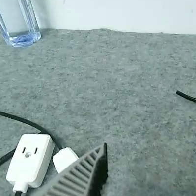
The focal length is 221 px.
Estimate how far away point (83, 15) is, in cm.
41.1
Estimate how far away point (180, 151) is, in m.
0.238
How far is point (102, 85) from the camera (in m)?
0.313
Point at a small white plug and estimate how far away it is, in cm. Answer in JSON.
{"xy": [64, 158], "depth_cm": 19.9}
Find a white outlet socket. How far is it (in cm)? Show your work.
Location: (30, 158)
Edge pixels: (19, 191), (40, 133)
Size in pixels = √((40 − 19)² + (191 − 133)²) = 62 px
Physical size ≈ 5.7 cm
Depth = focal length × physical size ÷ size in pixels = 221 × 5.7 ÷ 62 = 20.3 cm
